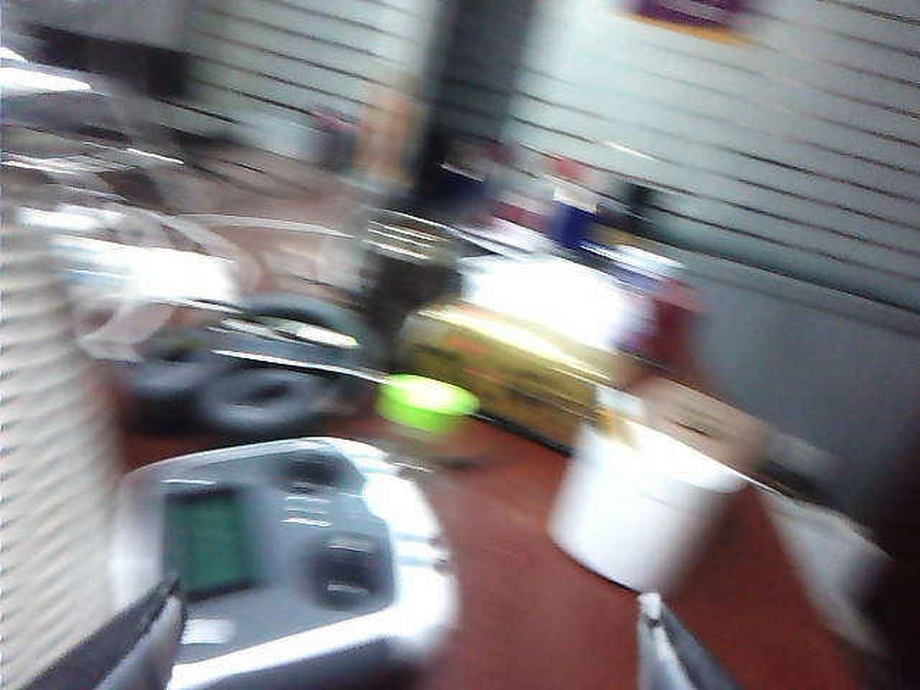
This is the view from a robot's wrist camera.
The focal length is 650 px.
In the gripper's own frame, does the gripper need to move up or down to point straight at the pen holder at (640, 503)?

Down.

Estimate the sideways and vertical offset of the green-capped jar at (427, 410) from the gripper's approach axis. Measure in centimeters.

Left: 2.6 cm, down: 19.1 cm.

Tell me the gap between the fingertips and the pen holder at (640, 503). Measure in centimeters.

Approx. 36.8 cm.

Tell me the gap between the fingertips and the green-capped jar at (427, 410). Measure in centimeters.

Approx. 38.0 cm.

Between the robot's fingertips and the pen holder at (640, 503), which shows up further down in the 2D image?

The robot's fingertips.

